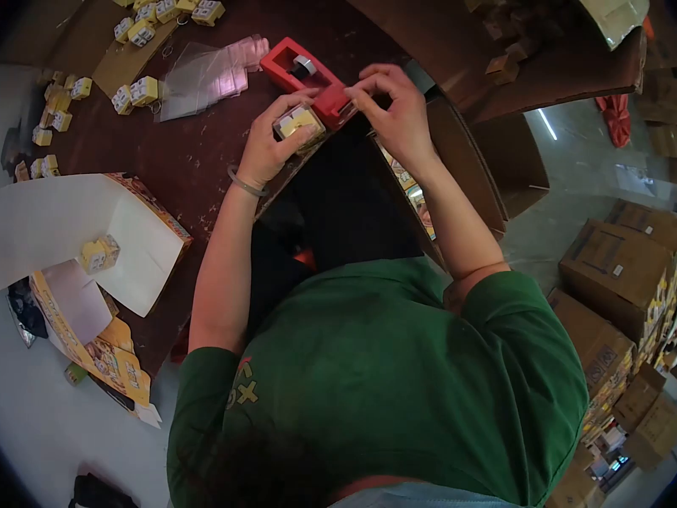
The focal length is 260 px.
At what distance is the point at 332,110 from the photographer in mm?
301

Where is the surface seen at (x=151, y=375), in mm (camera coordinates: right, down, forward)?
(-493, 320, 497)

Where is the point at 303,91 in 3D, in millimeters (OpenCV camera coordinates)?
(-46, -206, 282)

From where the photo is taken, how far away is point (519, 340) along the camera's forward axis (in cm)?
17.8

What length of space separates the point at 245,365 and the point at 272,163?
0.750 ft

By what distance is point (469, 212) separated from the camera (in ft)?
1.014

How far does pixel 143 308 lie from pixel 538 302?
631 mm

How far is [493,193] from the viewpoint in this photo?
58.6cm

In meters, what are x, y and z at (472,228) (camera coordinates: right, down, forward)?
(0.178, -0.034, 0.313)

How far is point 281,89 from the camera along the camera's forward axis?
33.9 cm

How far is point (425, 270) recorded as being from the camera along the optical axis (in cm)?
46.7

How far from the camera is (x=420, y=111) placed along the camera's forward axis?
9.67 inches

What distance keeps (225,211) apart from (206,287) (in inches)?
4.08

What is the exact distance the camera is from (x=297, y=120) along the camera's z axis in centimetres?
29.1

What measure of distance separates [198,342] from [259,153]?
25.7cm

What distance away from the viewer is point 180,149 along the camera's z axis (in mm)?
359

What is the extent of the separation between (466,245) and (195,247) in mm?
440
